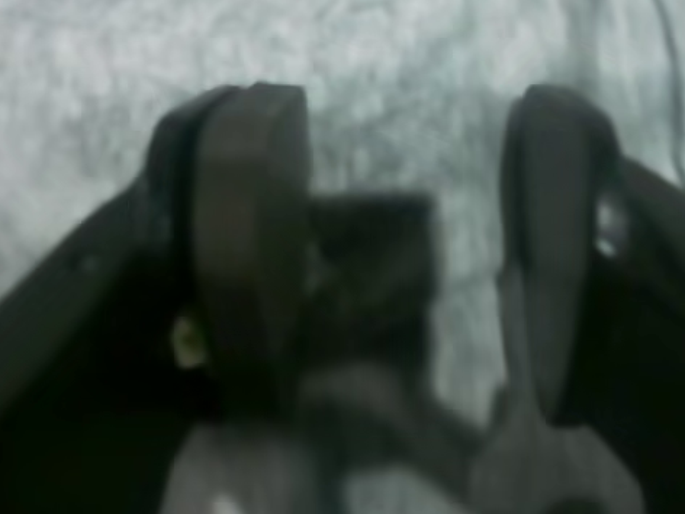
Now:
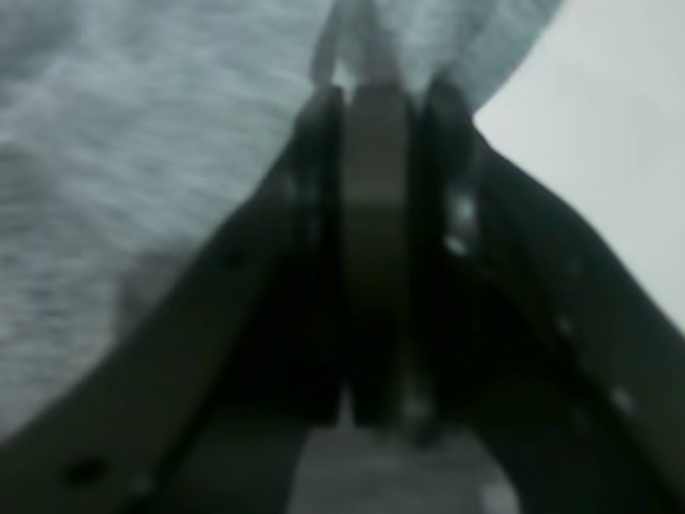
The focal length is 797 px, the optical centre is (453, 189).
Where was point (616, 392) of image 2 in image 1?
on the gripper
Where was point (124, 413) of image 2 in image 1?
on the gripper
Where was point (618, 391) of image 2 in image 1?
on the gripper
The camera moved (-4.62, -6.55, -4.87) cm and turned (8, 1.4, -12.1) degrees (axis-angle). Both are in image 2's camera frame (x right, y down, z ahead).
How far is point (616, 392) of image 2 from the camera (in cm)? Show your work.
Same point in image 1: it moves with the camera, so can't triangulate
Depth ≈ 6.5 cm
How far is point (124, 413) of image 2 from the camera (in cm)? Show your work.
Same point in image 1: it moves with the camera, so can't triangulate
Depth ≈ 6.4 cm
